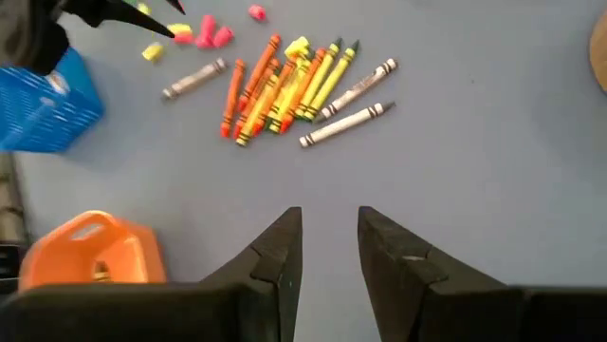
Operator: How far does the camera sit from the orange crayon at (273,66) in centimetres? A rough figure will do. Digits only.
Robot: 31
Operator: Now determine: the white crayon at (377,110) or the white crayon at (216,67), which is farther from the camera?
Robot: white crayon at (216,67)
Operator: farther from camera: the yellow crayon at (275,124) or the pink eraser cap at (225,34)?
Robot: pink eraser cap
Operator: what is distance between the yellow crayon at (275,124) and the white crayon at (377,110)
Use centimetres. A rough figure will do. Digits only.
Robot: 9
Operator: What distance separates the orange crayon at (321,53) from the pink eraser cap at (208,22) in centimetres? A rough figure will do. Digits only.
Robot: 15
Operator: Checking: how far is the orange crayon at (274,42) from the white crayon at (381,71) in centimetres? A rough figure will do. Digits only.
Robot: 12
